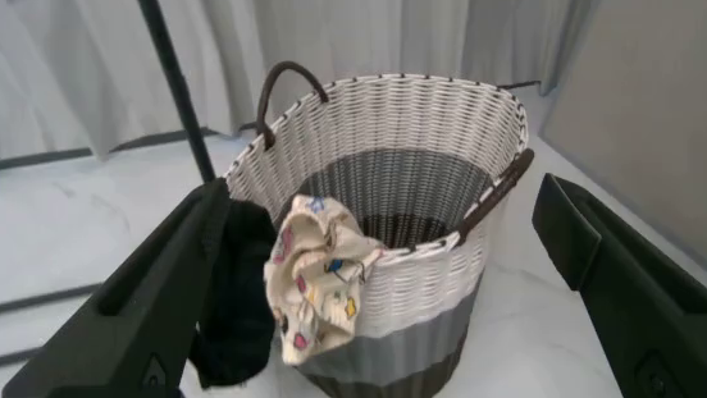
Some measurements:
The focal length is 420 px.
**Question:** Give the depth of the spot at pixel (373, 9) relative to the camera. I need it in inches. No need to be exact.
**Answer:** 52

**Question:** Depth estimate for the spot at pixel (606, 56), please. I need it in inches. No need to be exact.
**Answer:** 44

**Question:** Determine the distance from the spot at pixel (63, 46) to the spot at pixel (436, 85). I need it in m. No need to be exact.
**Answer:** 1.12

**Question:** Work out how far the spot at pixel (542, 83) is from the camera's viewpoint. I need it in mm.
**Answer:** 1570

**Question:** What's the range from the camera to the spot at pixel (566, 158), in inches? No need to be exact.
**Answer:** 51

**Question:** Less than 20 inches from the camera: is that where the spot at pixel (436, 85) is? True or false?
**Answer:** False.

